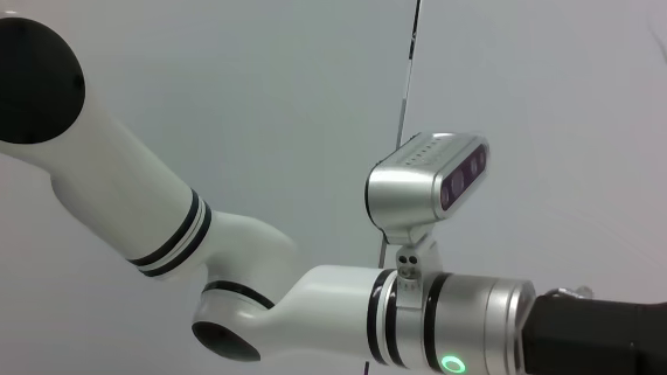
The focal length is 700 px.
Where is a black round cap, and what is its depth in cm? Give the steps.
Pixel: (16, 80)
Edges: (19, 18), (19, 143)
Size in the image = 143 - 18 = 125 px
Real size: about 5.9 cm
Depth = focal length * real size / size in the image = 700 * 5.9 / 125 = 33.0 cm
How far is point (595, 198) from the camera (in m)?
0.687
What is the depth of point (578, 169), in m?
0.685
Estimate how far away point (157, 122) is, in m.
0.712
